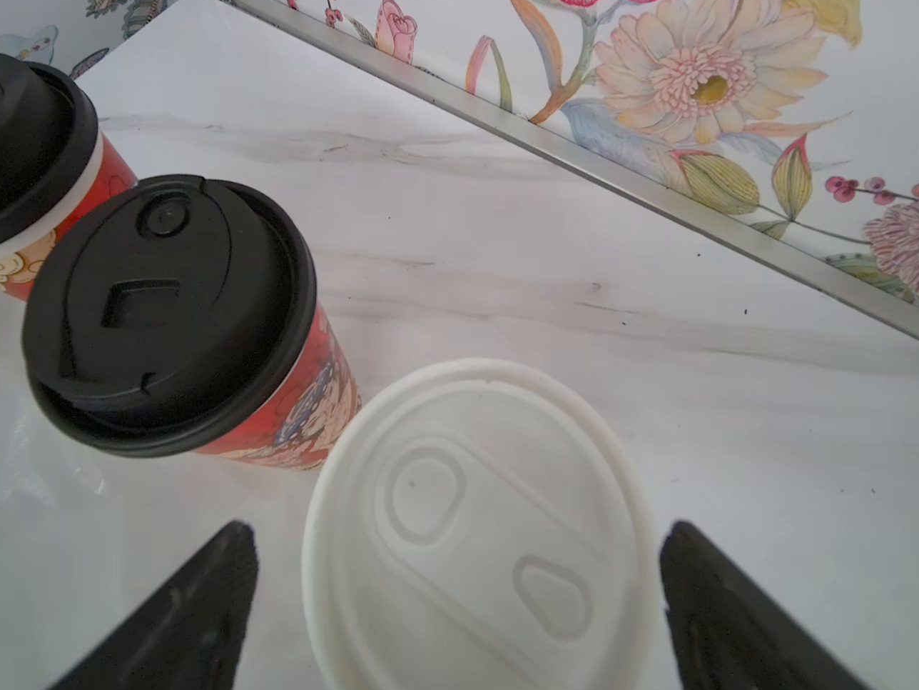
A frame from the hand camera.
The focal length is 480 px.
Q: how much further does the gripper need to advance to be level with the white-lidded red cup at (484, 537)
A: 1.1 cm from the fingertips.
